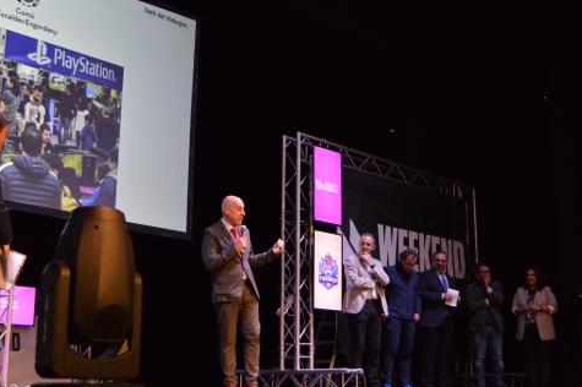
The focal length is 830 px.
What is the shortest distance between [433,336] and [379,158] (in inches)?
81.4

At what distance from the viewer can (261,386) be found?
27.3 ft

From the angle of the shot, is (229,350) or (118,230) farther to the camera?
(229,350)

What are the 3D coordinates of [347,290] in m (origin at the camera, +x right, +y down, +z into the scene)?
(0.54, 0.93, 8.00)

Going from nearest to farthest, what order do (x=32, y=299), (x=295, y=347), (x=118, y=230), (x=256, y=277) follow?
(x=118, y=230)
(x=32, y=299)
(x=295, y=347)
(x=256, y=277)

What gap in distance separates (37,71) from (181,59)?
1454 millimetres

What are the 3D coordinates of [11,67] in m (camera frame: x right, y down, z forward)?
(-2.08, -0.93, 6.14)

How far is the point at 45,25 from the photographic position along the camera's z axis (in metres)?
6.38

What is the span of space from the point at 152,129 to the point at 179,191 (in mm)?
588

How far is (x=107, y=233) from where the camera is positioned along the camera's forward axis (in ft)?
7.10

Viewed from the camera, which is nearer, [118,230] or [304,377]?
[118,230]

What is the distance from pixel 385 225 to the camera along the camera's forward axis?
30.4ft

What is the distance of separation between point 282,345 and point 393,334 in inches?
43.7

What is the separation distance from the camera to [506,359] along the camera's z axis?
35.6ft

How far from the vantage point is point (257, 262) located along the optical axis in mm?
5406

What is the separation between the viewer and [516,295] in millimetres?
9514

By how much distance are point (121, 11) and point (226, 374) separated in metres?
3.36

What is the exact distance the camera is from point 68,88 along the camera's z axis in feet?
21.3

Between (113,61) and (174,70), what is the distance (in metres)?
0.65

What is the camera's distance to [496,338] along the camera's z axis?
29.9 feet

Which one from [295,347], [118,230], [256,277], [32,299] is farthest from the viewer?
[256,277]

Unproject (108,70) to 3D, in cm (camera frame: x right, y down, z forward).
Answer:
(-149, -101, 677)

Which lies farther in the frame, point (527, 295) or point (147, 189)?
point (527, 295)
